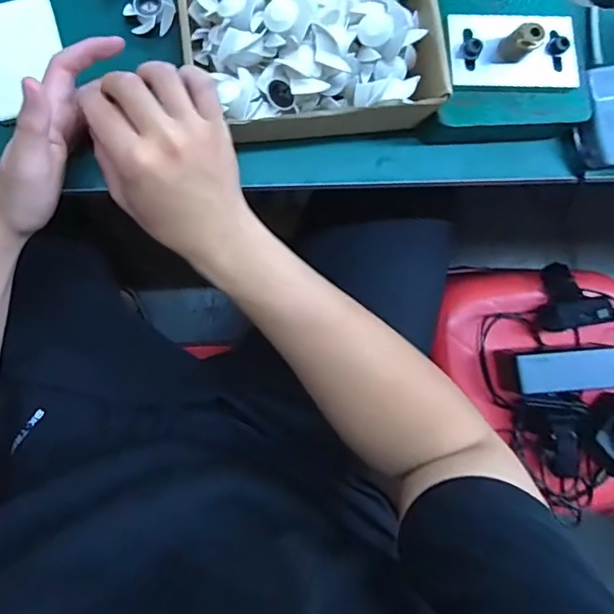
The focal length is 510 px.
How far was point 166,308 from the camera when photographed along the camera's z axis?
3.510 ft

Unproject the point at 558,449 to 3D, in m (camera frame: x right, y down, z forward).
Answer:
(0.290, 0.157, 0.720)

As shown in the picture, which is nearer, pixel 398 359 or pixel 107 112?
pixel 107 112

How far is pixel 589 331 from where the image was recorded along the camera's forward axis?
792 millimetres

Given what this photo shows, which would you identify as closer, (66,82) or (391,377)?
(66,82)

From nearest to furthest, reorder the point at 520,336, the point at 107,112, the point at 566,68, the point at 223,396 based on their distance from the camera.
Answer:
the point at 107,112 → the point at 566,68 → the point at 223,396 → the point at 520,336

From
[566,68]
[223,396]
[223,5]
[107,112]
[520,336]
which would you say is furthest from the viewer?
[520,336]

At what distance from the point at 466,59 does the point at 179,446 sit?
405mm

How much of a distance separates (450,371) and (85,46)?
1.965 feet

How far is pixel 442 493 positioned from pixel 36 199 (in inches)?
12.63

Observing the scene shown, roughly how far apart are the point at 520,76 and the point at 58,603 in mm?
471

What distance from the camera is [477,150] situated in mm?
463

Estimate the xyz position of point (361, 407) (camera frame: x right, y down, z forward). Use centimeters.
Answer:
(3.4, 6.7, 40.1)

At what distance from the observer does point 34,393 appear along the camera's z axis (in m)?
0.492

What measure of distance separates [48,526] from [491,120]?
0.435 meters

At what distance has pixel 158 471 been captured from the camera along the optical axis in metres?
0.425

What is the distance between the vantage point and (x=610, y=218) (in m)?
1.232

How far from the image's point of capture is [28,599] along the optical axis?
29.2 cm

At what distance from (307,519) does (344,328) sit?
0.141m

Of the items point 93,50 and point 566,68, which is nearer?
point 93,50

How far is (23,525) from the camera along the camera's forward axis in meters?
0.343

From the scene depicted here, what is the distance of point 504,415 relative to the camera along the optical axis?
0.735 metres

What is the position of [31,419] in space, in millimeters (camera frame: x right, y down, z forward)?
(-267, 107, 485)
